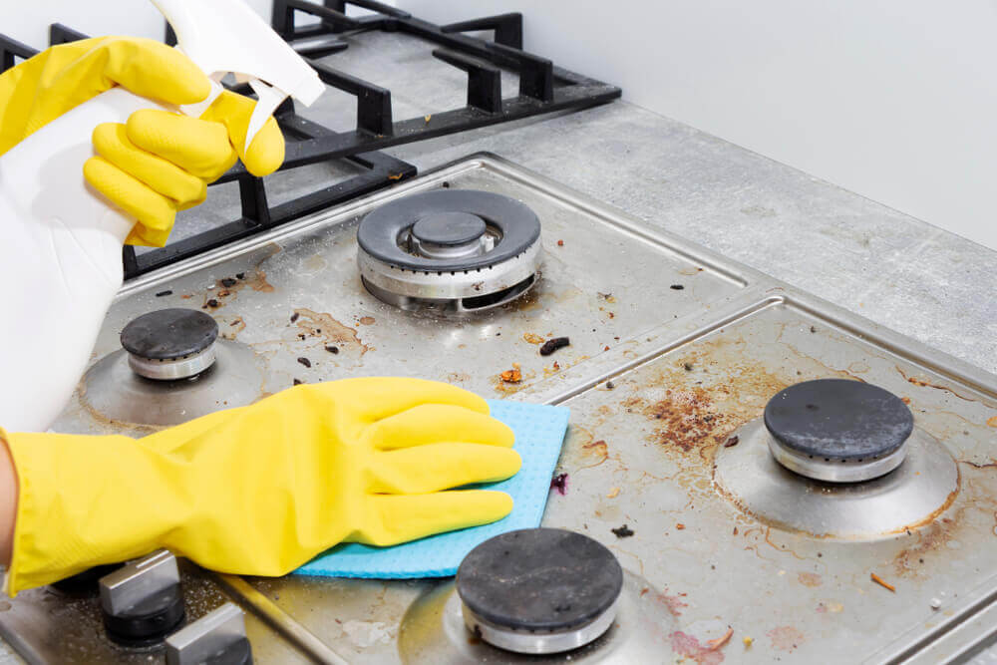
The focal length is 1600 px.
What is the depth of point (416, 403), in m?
0.894
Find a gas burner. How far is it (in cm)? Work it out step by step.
Position in the image: (837, 463)
Edges: (718, 453), (957, 475)
Span in pixels = sqrt((957 - 718)**2 + (475 - 453)**2) = 240 px
Actual span ~ 13.2 cm
Distance = focal length * actual span / span in pixels = 1600 * 13.2 / 240 = 88.0 cm
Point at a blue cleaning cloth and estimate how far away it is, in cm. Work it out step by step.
Position in the image: (459, 543)
Edges: (297, 573), (566, 430)
Span in pixels = sqrt((566 - 297)**2 + (573 - 430)**2) = 305 px
Actual span ~ 16.3 cm
Distance = focal length * actual span / span in pixels = 1600 * 16.3 / 305 = 85.5 cm
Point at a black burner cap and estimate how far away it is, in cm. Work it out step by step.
Position in the image: (439, 205)
Edges: (357, 231), (538, 223)
Span in pixels = sqrt((538 - 357)**2 + (231 - 223)**2) = 181 px
Actual span ~ 12.6 cm
Distance = focal length * actual span / span in pixels = 1600 * 12.6 / 181 = 111.4 cm
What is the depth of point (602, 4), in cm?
144.0
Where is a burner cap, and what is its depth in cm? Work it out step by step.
Position in the image: (449, 249)
Edges: (357, 255), (540, 247)
Span in pixels = sqrt((540 - 357)**2 + (255 - 247)**2) = 183 px
Actual span ~ 12.3 cm
Distance = focal length * actual span / span in pixels = 1600 * 12.3 / 183 = 107.5 cm
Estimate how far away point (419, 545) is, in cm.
84.2
